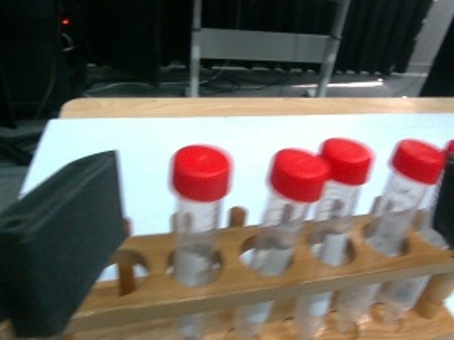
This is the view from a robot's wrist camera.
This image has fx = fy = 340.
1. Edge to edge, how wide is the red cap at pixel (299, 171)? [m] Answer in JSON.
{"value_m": 0.018}
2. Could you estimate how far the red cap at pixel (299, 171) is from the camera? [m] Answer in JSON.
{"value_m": 0.115}
